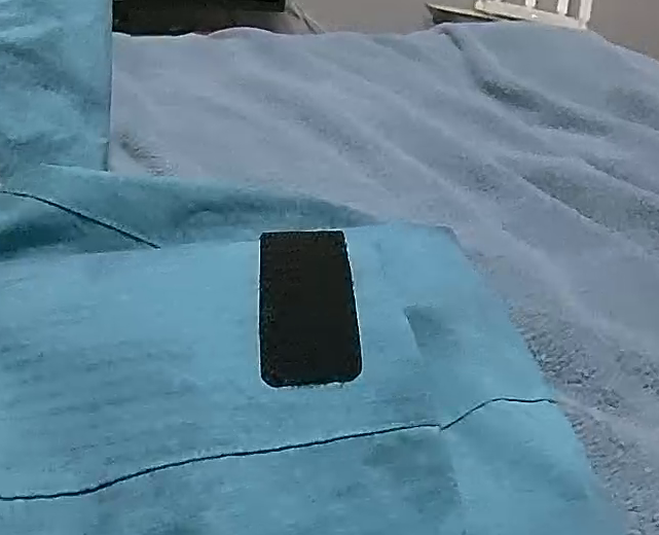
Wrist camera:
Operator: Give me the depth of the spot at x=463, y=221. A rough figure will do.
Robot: 40 cm
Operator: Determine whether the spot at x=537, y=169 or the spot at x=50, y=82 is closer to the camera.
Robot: The spot at x=50, y=82
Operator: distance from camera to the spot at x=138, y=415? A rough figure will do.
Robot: 20 cm
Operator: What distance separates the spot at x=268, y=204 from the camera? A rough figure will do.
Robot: 34 cm
